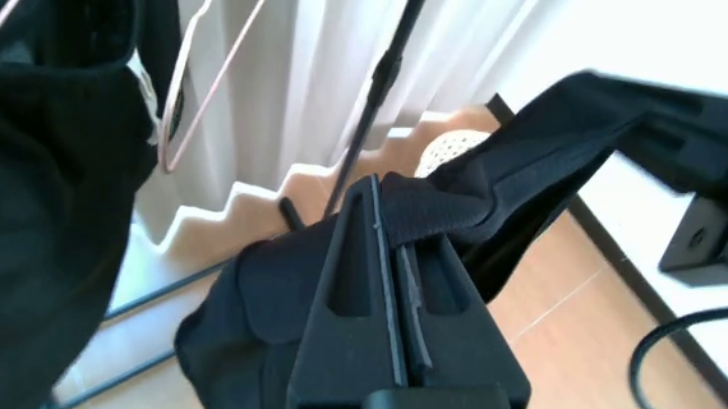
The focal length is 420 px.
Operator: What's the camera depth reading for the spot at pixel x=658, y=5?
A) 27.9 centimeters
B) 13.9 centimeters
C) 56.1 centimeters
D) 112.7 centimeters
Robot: D
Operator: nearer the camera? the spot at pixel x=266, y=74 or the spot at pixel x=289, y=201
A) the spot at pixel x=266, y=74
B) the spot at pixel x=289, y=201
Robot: A
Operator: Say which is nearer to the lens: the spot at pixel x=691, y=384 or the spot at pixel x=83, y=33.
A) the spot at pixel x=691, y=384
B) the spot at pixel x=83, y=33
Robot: B
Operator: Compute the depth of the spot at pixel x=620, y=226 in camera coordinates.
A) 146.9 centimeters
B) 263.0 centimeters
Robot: A
